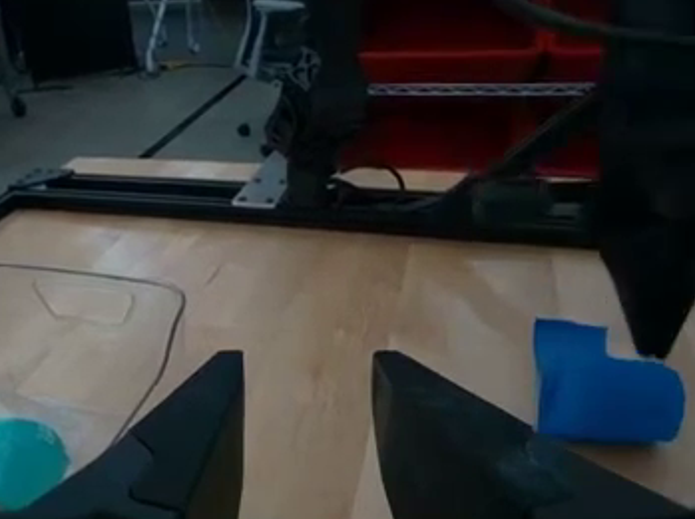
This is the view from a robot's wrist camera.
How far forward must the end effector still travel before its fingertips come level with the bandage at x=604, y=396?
23.3 cm.
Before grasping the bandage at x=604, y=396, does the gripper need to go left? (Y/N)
N.
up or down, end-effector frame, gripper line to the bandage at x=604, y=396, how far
Down 14.2 cm.
